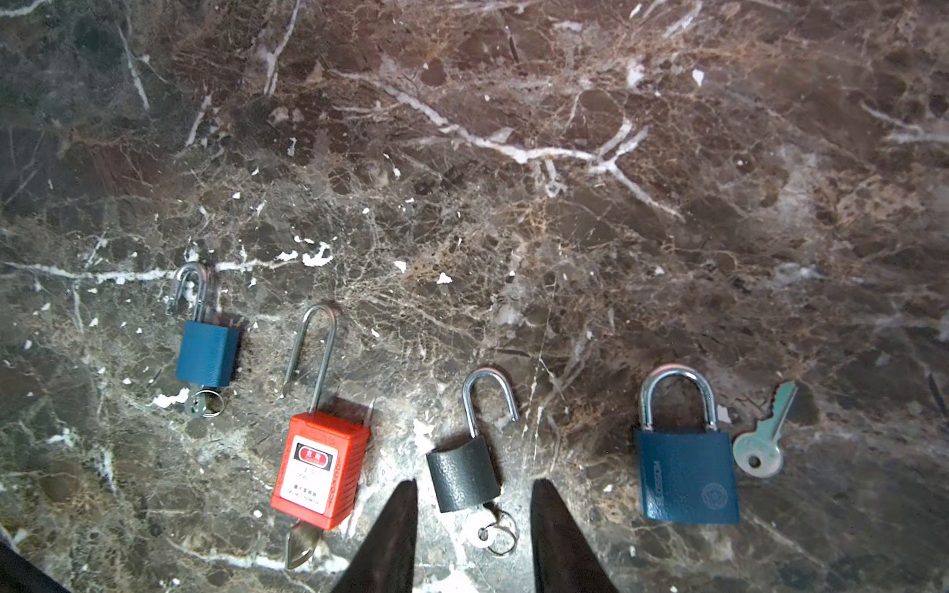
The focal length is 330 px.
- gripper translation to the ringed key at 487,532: 1 centimeter right, then 8 centimeters down, then 4 centimeters forward.
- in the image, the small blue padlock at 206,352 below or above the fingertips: Above.
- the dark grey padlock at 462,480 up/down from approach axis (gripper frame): The up/down move of the end effector in its own frame that lines it up with the dark grey padlock at 462,480 is 6 centimeters down.
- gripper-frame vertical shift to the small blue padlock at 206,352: For the arm to point straight at the small blue padlock at 206,352, its up/down shift in gripper coordinates is 3 centimeters down.
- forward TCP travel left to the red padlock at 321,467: 6 centimeters.
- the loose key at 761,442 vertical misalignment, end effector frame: For the arm to point straight at the loose key at 761,442, its up/down shift in the gripper frame is 3 centimeters down.
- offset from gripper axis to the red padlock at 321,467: To line the gripper up with the red padlock at 321,467 in its own frame, it should move 8 centimeters left and 6 centimeters down.
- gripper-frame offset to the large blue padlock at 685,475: In the end effector's own frame, reaching the large blue padlock at 685,475 takes a move of 9 centimeters right, 4 centimeters down and 3 centimeters forward.
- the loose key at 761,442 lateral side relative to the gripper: Right.
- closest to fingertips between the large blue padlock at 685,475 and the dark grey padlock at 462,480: The dark grey padlock.
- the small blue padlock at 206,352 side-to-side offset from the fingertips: 16 centimeters left.
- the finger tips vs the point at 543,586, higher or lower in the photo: Higher.
